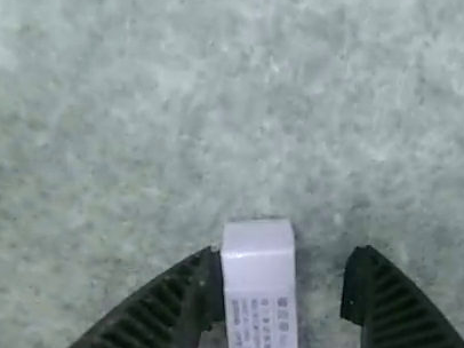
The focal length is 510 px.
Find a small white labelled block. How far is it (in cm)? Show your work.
Position in the image: (264, 341)
Edge pixels: (227, 342), (297, 339)
Size in the image = √((297 − 227)² + (342 − 339)²) = 70 px
Actual size ≈ 1.6 cm
Distance from the camera = focal length × actual size ÷ size in the image = 510 × 1.6 ÷ 70 = 11.7 cm
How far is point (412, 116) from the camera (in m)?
0.107
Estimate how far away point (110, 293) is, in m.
0.126
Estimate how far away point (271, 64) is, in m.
0.104
